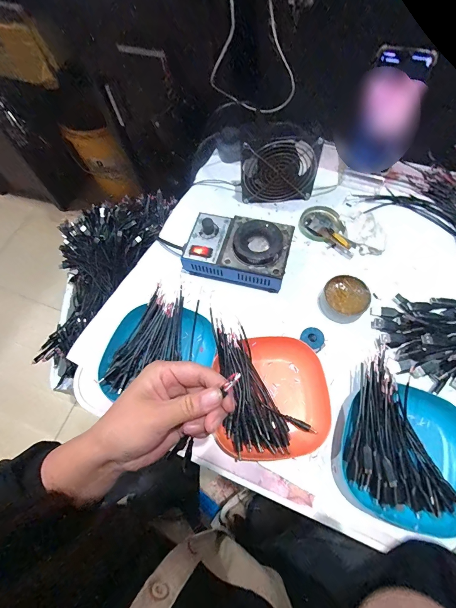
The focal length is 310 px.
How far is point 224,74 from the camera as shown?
0.49m

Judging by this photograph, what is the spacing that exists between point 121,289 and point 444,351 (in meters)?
0.46

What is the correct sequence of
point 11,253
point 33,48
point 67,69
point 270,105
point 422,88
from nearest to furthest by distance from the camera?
point 422,88 → point 270,105 → point 33,48 → point 67,69 → point 11,253

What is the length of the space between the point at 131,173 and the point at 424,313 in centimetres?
114.5

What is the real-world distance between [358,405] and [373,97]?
0.46 meters

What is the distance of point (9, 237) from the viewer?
3.895 ft

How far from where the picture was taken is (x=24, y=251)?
4.109ft

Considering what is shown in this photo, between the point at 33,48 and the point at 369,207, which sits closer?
the point at 369,207

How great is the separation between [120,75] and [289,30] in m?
0.40

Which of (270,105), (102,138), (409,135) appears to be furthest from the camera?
(102,138)

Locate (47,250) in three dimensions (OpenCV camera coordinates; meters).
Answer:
(-0.753, -0.220, 1.293)

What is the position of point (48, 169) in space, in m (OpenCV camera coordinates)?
(-0.714, -0.537, 1.237)

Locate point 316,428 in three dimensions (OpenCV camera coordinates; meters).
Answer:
(0.104, 0.145, 0.356)

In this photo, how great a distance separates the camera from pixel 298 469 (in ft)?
1.17

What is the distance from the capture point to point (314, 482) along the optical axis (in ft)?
1.13

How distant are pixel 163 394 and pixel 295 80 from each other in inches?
21.38

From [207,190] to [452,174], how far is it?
425 millimetres

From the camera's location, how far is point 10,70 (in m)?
0.66

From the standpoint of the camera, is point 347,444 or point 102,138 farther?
point 102,138

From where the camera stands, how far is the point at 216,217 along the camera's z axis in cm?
46.4

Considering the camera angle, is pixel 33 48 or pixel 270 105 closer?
pixel 270 105

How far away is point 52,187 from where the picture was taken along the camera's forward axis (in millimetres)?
1364

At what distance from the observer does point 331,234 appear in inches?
19.19
